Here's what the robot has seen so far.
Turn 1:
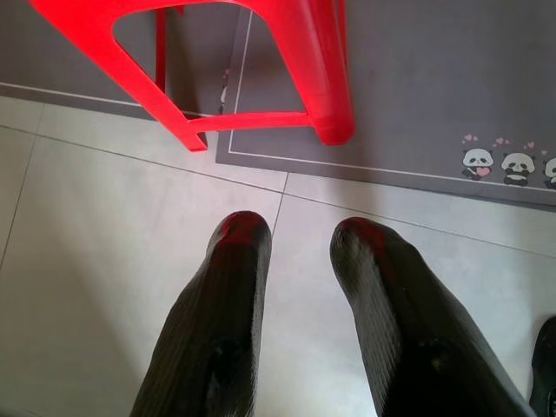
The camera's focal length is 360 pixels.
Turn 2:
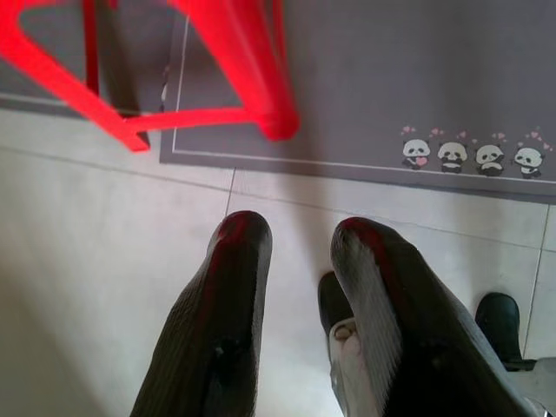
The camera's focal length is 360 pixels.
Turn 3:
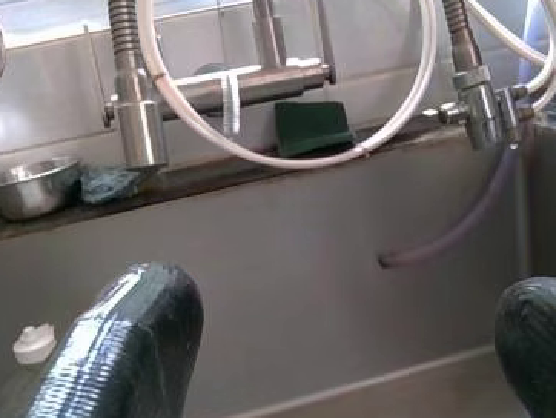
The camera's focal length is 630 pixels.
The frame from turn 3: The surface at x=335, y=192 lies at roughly 52.0 centimeters from the camera.
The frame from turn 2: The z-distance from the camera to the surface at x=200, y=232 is 69.3 centimeters.
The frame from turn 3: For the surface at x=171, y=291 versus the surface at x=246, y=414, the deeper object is the surface at x=246, y=414.
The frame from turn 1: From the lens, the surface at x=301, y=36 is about 33.6 centimeters away.
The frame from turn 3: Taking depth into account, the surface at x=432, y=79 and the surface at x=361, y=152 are 10.7 centimeters apart.
